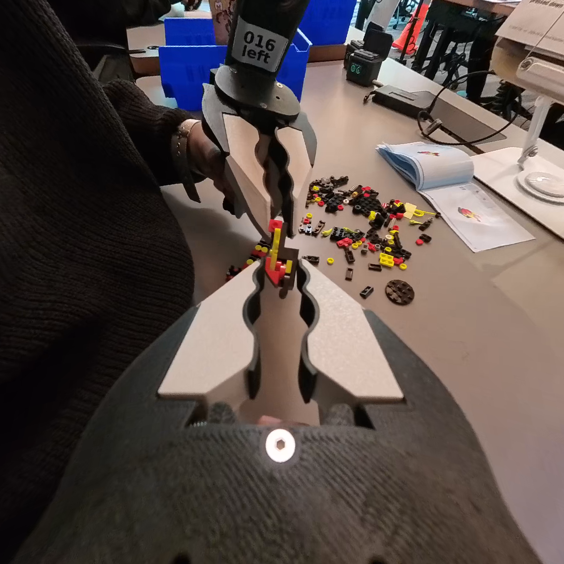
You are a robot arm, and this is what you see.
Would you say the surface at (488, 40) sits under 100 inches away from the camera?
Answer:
Yep
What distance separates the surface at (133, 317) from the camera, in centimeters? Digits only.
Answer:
19.2
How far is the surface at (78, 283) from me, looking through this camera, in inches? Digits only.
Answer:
6.6
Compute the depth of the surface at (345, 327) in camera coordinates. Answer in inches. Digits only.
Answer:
3.4
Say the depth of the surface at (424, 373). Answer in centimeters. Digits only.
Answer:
6.9
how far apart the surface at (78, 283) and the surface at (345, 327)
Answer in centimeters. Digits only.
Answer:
18.6
